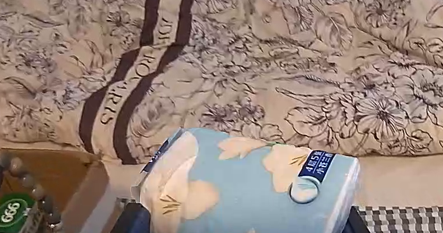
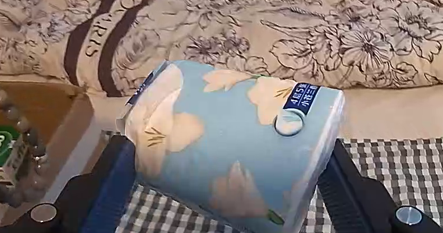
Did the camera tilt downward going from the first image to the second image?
Yes.
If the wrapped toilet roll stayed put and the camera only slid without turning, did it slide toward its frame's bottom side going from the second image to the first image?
No.
